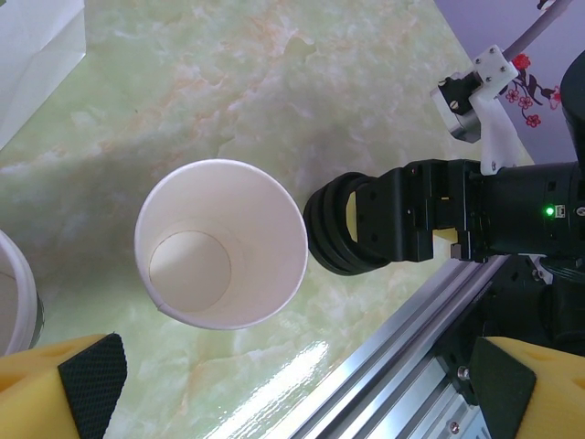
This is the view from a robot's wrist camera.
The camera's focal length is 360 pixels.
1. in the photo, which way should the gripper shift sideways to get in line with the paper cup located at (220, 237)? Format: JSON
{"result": "left"}
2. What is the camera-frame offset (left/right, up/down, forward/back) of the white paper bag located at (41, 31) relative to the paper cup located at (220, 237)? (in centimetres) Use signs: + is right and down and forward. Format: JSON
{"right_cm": -9.7, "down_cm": -12.8, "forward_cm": -6.1}
